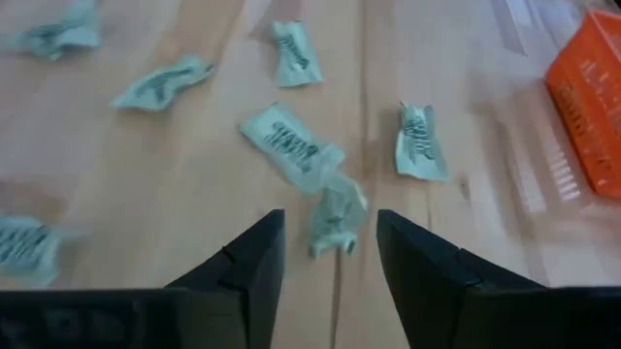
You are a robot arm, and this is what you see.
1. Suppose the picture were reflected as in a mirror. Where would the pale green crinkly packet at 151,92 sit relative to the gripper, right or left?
right
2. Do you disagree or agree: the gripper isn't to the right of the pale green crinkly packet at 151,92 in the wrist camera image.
disagree
